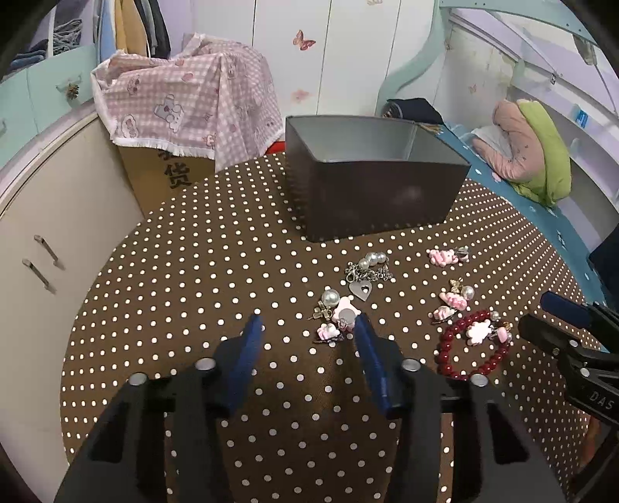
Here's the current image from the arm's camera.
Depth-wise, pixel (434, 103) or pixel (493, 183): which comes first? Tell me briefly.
Closer: pixel (493, 183)
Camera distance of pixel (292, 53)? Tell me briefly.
About 95.2 cm.
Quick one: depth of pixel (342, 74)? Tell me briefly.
That's 108.5 cm.
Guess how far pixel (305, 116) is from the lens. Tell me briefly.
Maybe 18.6 cm.
